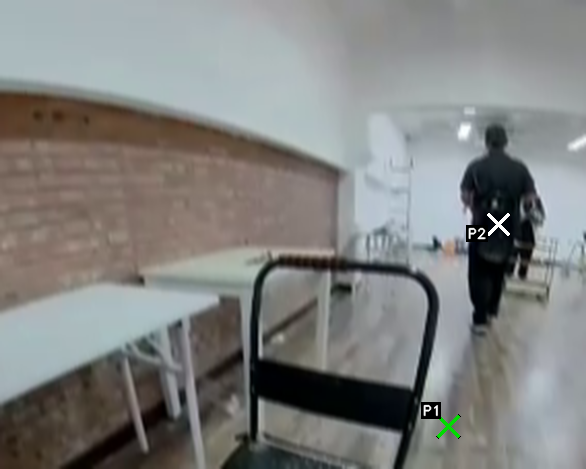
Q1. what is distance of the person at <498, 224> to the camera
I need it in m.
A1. 2.42 m

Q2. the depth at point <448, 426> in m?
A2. 1.27 m

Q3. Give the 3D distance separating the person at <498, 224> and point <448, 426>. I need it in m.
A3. 1.75 m

